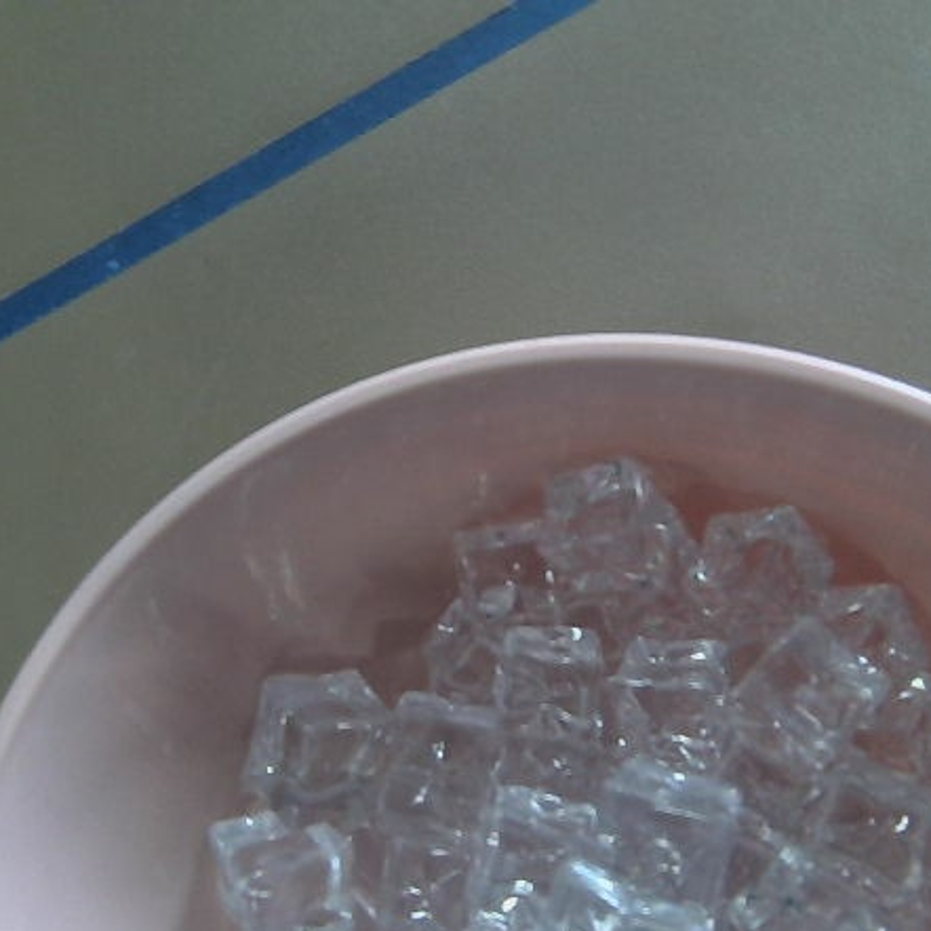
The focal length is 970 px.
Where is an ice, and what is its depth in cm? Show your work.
Location: (670, 685)
Endpoints: (668, 641), (668, 763)
Size in the image = 763 - 641 = 122 px
Real size ≈ 2.2 cm
Distance from the camera = focal length * real size / size in the image = 970 * 2.2 / 122 = 17.5 cm
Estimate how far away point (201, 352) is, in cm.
25.0
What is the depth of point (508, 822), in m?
0.18
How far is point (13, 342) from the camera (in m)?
0.26
